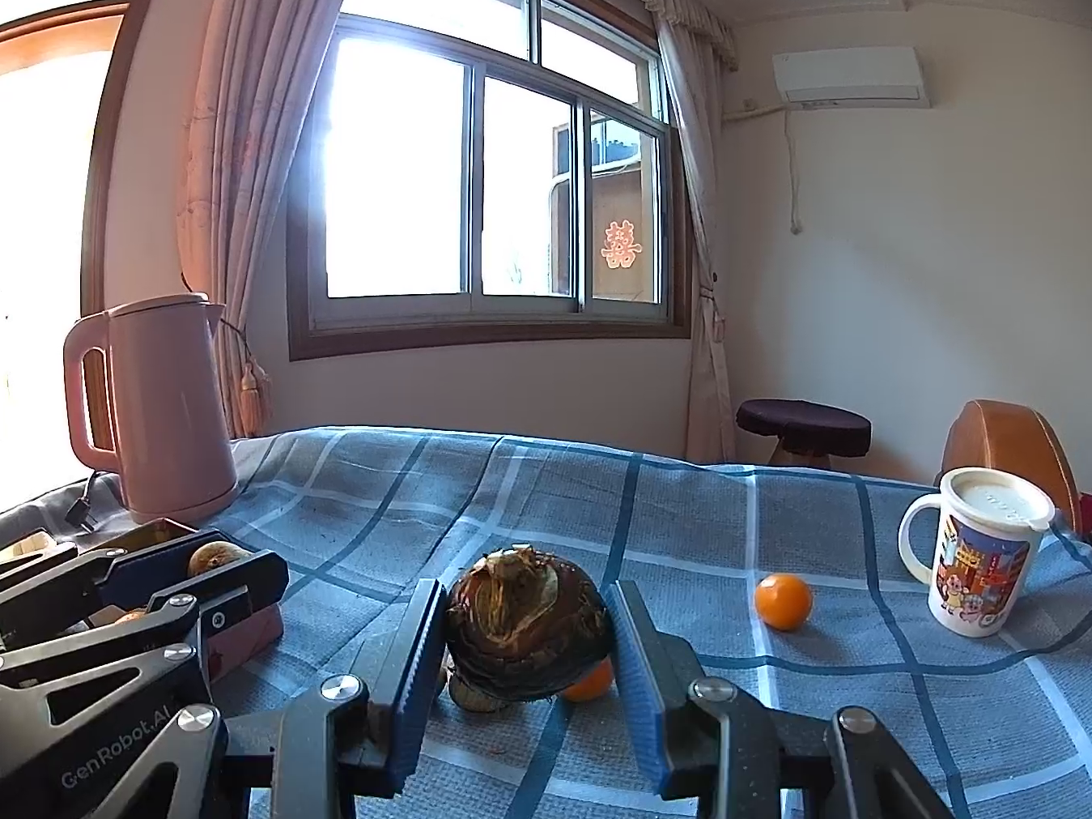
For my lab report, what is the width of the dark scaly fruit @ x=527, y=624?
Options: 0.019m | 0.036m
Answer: 0.036m
